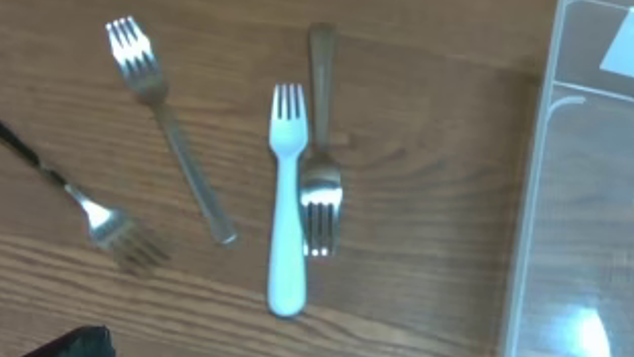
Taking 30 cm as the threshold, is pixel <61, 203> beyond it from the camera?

yes

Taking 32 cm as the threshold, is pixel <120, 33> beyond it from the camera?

yes

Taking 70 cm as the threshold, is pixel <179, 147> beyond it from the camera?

no

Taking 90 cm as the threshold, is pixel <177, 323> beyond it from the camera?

no

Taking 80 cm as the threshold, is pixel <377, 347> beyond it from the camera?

no

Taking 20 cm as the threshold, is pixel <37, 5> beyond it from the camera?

yes

